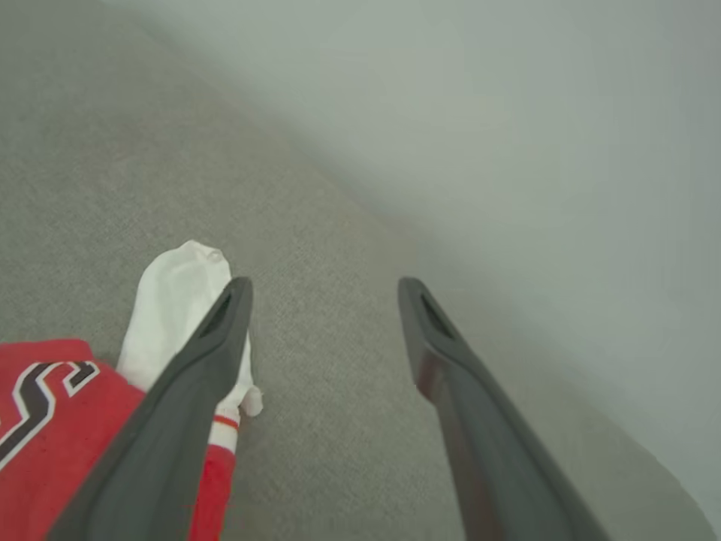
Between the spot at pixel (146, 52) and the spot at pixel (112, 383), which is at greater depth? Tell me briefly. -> Probably the spot at pixel (146, 52).
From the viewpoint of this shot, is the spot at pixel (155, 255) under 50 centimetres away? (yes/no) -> Yes
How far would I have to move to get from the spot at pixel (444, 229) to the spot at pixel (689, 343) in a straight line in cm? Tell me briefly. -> Somewhere around 30.5 centimetres.
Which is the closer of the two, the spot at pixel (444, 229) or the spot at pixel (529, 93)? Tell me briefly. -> That would be the spot at pixel (529, 93).
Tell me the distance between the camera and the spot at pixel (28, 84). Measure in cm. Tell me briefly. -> 28.2 centimetres from the camera.
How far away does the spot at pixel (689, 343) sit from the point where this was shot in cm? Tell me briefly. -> Its depth is about 44.7 centimetres.
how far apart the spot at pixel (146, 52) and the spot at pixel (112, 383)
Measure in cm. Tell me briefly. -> My estimate is 38.8 centimetres.
